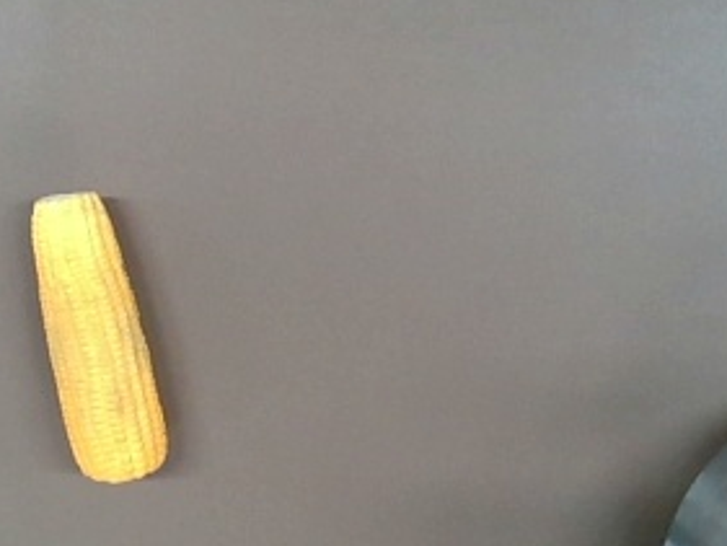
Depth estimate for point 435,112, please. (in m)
Roughly 0.540 metres from the viewpoint.
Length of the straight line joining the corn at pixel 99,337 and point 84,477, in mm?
My estimate is 100 millimetres.
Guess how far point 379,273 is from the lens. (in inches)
It's about 21.6 inches away.
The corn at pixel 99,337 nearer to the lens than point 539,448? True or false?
true
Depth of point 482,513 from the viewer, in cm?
Roughly 57.4 centimetres.
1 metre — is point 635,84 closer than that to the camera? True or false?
true
